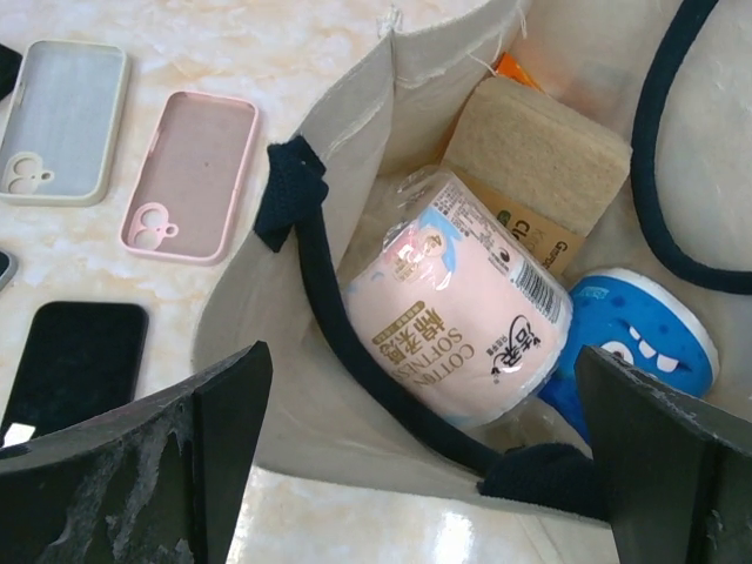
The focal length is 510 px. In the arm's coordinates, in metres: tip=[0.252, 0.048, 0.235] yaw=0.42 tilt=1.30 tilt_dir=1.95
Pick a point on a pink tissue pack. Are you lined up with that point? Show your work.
Pink tissue pack: pixel (460, 310)
Going straight down, the gripper lands at: (392, 425)
Offset right in the picture: about 0.029 m
Offset up in the picture: about 0.051 m
Picture right, in the arm's axes = (cos(yaw), sin(yaw)) = (cos(0.42), sin(0.42)) = (0.913, 0.408)
Picture up, in the arm's axes = (-sin(yaw), cos(yaw)) = (-0.408, 0.913)
Move = offset right * picture right + offset up * picture up = 0.029 * (0.913, 0.408) + 0.051 * (-0.408, 0.913) = (0.006, 0.058) m
Target = tip + move = (0.252, 0.048) + (0.006, 0.058) = (0.258, 0.106) m
Distance to move = sqrt(0.006^2 + 0.058^2) = 0.058 m
Lined up (within 0.02 m)? 0.058 >= 0.02, so no
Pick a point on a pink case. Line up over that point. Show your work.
Pink case: pixel (182, 205)
Going straight down, the gripper lands at: (392, 425)
Offset right in the picture: about -0.165 m
Offset up in the picture: about 0.178 m
Picture right, in the arm's axes = (cos(yaw), sin(yaw)) = (cos(0.42), sin(0.42)) = (0.913, 0.408)
Picture up, in the arm's axes = (-sin(yaw), cos(yaw)) = (-0.408, 0.913)
Move = offset right * picture right + offset up * picture up = -0.165 * (0.913, 0.408) + 0.178 * (-0.408, 0.913) = (-0.223, 0.095) m
Target = tip + move = (0.252, 0.048) + (-0.223, 0.095) = (0.029, 0.143) m
Distance to move = sqrt((-0.223)^2 + 0.095^2) = 0.242 m
Already lined up (within 0.02 m)? 0.242 >= 0.02, so no
